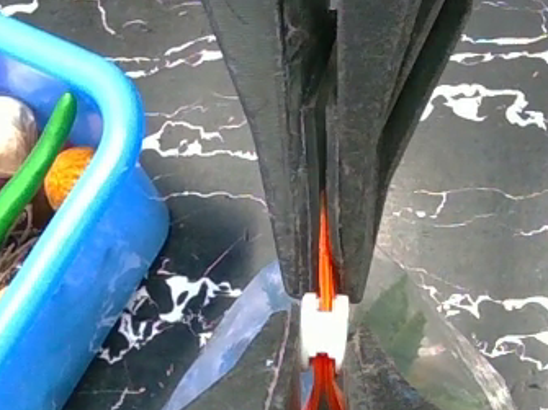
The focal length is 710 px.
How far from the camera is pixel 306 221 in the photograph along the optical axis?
0.141 m

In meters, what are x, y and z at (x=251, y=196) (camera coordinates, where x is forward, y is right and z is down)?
(0.422, -0.012, -0.004)

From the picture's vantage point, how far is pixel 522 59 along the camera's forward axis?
406mm

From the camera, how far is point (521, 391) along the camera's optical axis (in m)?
0.345

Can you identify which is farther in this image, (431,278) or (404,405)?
(431,278)

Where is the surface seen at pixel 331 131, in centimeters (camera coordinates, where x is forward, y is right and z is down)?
(14.5, 1.2, -1.5)

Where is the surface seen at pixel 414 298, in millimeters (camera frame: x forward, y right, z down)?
(374, 76, 50)

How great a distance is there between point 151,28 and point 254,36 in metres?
0.378

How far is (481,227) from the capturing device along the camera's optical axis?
0.379m

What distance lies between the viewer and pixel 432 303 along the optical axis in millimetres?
372

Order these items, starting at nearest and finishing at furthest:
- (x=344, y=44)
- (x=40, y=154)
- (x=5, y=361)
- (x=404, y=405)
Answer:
(x=404, y=405), (x=344, y=44), (x=5, y=361), (x=40, y=154)

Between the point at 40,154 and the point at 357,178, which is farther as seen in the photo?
the point at 40,154

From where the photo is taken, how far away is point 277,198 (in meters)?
0.138

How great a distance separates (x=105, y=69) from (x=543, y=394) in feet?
0.856

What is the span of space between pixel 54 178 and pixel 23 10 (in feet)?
0.595

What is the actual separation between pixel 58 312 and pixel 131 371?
8.6cm

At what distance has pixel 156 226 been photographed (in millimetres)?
395

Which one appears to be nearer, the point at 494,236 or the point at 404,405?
the point at 404,405

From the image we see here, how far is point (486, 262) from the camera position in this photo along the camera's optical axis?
1.219ft

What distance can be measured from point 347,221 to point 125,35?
387 mm

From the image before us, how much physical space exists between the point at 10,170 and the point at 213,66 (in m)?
0.138

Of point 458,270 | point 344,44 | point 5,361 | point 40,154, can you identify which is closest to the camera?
point 344,44

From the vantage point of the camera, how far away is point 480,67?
1.350ft
